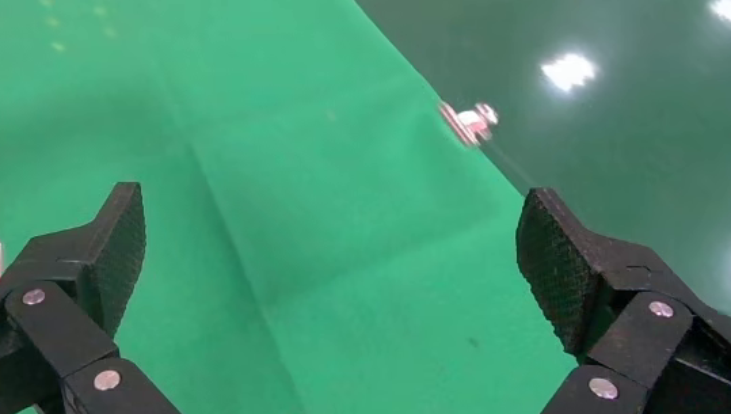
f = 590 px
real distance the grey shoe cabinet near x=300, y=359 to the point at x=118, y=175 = Not in the image
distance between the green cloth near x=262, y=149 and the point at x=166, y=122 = 14.4 cm
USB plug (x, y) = Can't see any USB plug
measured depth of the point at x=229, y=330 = 61.3 cm
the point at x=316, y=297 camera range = 63.8 cm
